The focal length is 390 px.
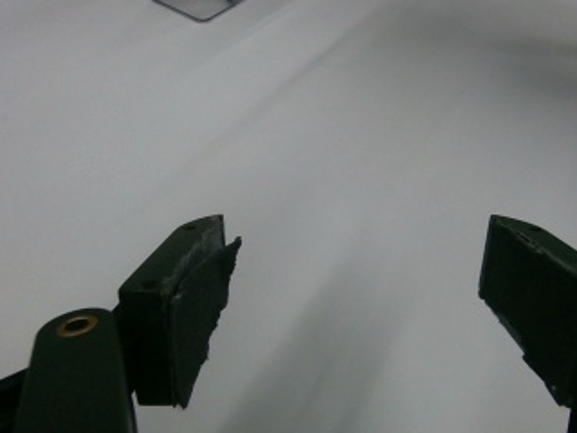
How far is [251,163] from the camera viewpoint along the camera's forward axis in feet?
0.79

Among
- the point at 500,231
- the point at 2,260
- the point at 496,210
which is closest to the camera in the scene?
the point at 500,231

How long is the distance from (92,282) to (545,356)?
18.4 centimetres

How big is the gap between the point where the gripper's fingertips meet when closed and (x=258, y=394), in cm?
9.2

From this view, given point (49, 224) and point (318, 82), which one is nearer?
point (49, 224)

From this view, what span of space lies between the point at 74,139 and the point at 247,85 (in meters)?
0.12

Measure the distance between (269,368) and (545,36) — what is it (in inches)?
15.76

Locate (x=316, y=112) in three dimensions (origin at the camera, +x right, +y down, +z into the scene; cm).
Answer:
(2.0, -7.1, 26.9)

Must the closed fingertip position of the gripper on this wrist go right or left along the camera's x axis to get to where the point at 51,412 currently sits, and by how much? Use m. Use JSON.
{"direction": "left", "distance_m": 0.049}

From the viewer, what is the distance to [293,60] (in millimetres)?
302

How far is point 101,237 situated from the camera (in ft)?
0.67

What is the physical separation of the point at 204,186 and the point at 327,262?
0.269 feet

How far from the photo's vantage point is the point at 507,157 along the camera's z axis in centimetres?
25.9

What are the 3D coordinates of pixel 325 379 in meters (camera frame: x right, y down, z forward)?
(0.016, 0.072, 0.171)

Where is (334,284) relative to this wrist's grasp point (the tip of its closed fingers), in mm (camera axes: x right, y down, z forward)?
(4, 27, 85)

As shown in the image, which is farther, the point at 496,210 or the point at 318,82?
the point at 318,82

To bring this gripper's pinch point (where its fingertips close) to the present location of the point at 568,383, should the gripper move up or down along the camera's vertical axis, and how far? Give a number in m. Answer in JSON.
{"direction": "down", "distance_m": 0.024}

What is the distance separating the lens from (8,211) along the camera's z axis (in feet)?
0.69

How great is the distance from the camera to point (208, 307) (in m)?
0.09

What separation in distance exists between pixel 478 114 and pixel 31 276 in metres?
0.30

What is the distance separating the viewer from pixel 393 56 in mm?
316

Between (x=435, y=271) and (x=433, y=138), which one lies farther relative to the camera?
(x=433, y=138)

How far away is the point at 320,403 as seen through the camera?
16.5 centimetres

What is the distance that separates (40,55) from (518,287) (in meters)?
0.32

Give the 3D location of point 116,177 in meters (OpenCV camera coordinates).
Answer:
(-0.095, -0.022, 0.226)

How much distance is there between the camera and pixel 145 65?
28.4cm

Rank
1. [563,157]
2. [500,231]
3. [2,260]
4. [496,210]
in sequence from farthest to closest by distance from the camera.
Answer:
[563,157] → [496,210] → [2,260] → [500,231]
